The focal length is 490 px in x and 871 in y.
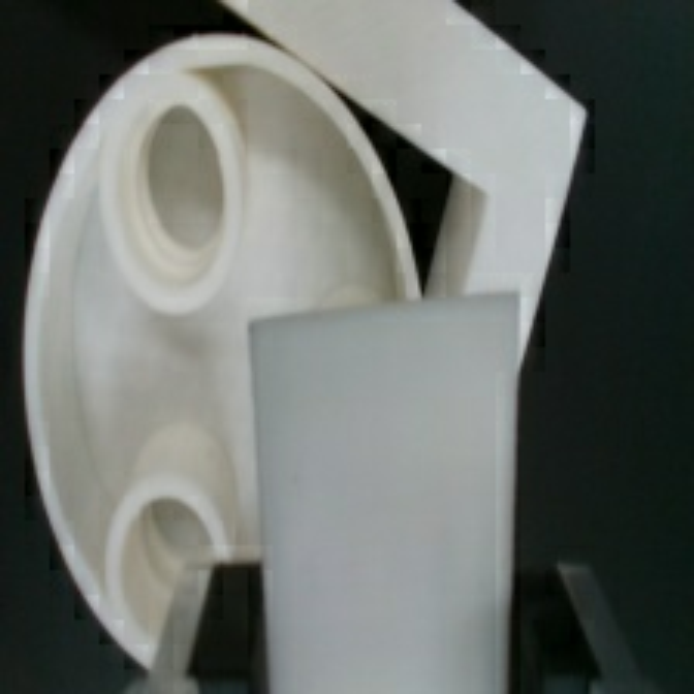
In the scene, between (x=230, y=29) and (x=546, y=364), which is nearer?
(x=230, y=29)

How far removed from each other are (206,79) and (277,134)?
0.93 inches

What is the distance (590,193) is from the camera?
162 millimetres

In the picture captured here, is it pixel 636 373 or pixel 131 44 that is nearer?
pixel 131 44

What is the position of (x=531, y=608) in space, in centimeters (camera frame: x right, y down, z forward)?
(2.8, 2.4, 7.7)

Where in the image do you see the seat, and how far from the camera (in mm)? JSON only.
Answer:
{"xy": [109, 342], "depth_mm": 143}

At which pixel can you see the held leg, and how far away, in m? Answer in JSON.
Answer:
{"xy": [388, 435], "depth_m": 0.072}

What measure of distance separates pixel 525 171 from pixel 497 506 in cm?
7.2

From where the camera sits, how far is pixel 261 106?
5.36 inches

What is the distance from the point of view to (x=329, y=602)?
0.247ft

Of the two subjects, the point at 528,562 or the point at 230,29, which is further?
the point at 528,562

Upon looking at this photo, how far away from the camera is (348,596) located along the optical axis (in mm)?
75

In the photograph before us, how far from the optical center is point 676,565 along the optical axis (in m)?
0.189

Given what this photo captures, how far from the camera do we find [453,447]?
0.238ft

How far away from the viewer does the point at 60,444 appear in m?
0.131

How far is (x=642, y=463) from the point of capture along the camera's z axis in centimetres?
18.0

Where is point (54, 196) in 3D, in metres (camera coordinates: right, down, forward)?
(-0.070, -0.019, 0.115)

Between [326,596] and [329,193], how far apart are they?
0.083 m
